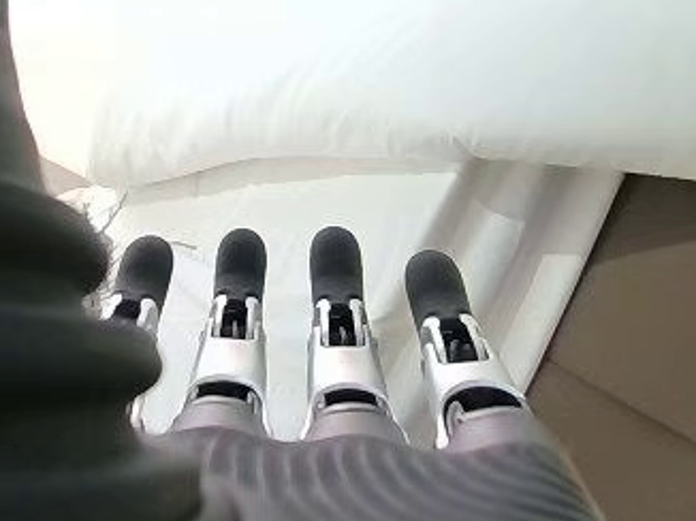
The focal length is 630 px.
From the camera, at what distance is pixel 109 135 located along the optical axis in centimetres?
119.8

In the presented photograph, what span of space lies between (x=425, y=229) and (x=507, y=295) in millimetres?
101

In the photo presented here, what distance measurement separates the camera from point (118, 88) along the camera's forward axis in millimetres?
1181

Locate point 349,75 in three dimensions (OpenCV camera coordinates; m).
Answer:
(0.001, -0.186, 0.639)

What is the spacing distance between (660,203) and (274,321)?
38.5 centimetres

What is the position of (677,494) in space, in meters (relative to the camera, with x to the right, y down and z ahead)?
(0.243, 0.174, 0.559)

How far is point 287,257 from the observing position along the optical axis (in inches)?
29.57

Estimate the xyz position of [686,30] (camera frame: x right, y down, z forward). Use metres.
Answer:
(0.237, -0.165, 0.488)

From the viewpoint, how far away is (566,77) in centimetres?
51.9

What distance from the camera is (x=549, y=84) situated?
1.719 ft

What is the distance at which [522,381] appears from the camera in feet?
2.153

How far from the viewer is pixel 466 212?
0.616m

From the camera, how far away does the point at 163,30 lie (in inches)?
43.70

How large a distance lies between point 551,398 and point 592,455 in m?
0.057

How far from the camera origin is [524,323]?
650 mm

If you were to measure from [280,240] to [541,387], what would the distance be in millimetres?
317
